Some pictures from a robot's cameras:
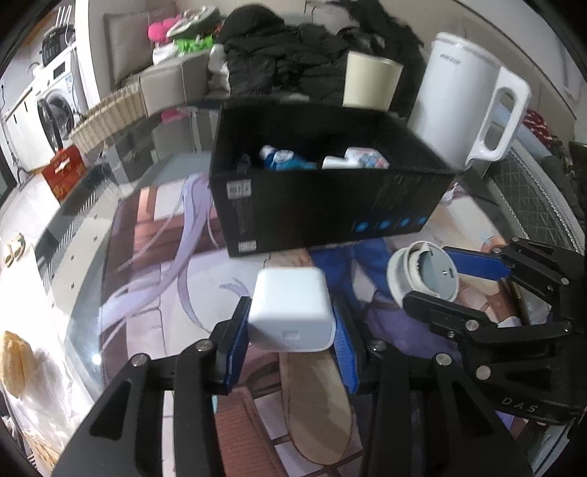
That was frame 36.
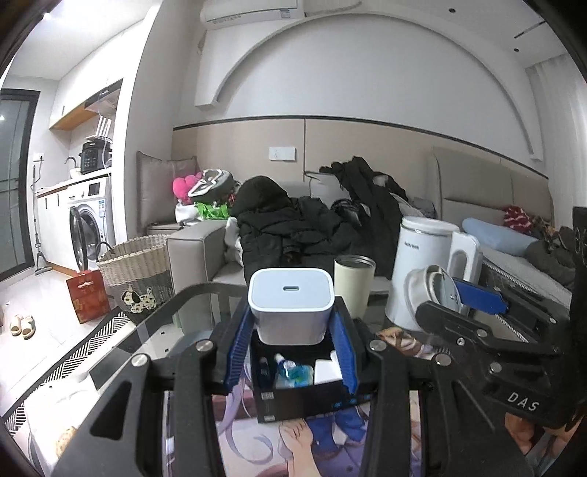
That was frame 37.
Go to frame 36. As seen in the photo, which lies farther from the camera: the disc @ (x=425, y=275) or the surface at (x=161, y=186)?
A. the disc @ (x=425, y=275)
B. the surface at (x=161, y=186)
B
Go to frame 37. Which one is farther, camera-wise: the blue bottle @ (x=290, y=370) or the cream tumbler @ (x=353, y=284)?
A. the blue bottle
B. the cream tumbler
B
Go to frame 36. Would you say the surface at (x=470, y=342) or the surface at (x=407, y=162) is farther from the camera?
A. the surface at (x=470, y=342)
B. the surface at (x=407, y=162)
B
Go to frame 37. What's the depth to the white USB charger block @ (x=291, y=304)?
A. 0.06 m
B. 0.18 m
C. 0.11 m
C
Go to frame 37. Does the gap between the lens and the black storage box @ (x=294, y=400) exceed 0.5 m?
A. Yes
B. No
B
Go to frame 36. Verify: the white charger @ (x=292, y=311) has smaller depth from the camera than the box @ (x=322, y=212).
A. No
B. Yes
B
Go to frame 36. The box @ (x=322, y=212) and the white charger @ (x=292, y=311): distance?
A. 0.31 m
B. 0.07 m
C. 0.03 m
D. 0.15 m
B
